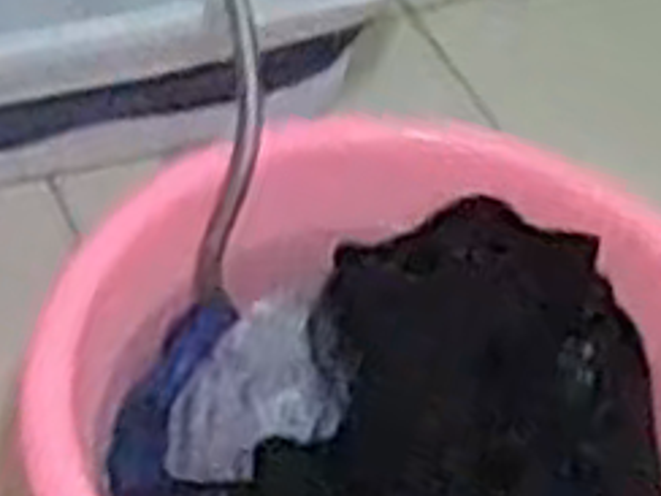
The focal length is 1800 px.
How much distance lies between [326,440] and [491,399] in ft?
0.295

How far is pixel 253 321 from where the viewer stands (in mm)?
986

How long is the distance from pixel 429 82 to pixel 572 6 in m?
0.227

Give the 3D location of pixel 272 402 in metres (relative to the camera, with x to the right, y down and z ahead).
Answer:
(-0.031, 0.081, 0.957)

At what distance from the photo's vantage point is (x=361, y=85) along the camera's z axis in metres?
1.243

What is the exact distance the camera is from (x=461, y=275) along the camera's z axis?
3.267ft

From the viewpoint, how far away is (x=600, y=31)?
56.33 inches

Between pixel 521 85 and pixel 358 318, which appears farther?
pixel 521 85

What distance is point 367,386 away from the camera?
0.967m

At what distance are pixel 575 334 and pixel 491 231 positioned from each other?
0.072m

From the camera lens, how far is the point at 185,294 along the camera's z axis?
3.259 feet

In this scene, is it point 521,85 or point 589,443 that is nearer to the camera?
point 589,443

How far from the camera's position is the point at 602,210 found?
1022 millimetres

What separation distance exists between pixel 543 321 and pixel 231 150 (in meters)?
0.192

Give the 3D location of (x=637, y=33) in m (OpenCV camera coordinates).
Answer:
(0.236, -0.166, 1.426)

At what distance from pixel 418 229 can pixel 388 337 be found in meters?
0.068

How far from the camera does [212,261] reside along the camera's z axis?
0.999 metres

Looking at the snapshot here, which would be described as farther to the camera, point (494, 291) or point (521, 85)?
point (521, 85)

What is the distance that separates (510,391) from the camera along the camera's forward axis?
0.969m

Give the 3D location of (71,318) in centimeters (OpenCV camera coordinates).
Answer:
(-13.1, 3.6, 90.6)

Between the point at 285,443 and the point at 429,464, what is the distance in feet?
0.244
